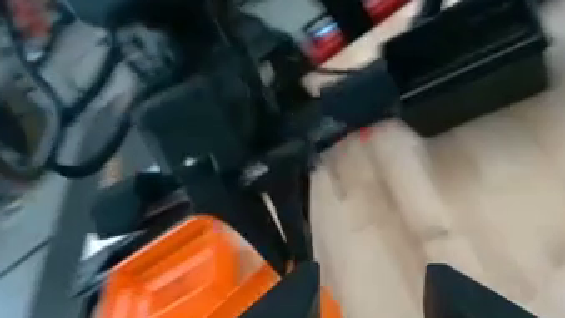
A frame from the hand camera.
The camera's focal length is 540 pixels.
Is the separation between the point at <557, 317> and the camera under 10 centimetres? (Y/N)
N.
Please tell me the depth of the point at <135, 262> as seen from the camera.
Approx. 61.9 centimetres.
Between the point at <222, 75> and the point at <180, 193>, what's the distance?
Approx. 9.5 centimetres.
Do you think the point at <180, 193> or the point at <390, 278> is closer to the camera?
The point at <180, 193>.
